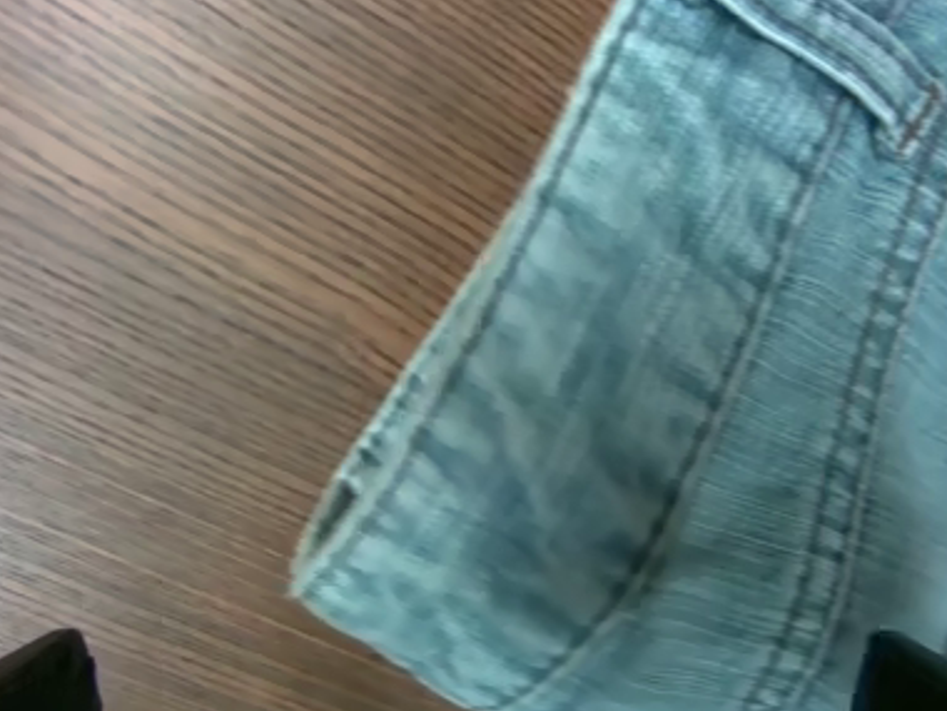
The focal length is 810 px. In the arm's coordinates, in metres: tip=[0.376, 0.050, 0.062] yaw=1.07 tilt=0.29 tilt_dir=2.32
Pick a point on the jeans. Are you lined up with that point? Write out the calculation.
Jeans: pixel (370, 522)
Spot straight below the gripper: (464, 607)
Gap right in the picture ≈ -0.013 m
Gap up in the picture ≈ 0.013 m
Picture right, in the arm's axes = (cos(yaw), sin(yaw)) = (cos(1.07), sin(1.07)) = (0.480, 0.877)
Picture up, in the arm's axes = (-sin(yaw), cos(yaw)) = (-0.877, 0.480)
Move = gap right × picture right + gap up × picture up = -0.013 × (0.480, 0.877) + 0.013 × (-0.877, 0.480) = (-0.018, -0.005) m
Target = tip + move = (0.376, 0.050) + (-0.018, -0.005) = (0.358, 0.045) m
Length of the move = √((-0.018)² + (-0.005)²) = 0.019 m
Lined up (within 0.02 m)? 0.019 < 0.02, so yes
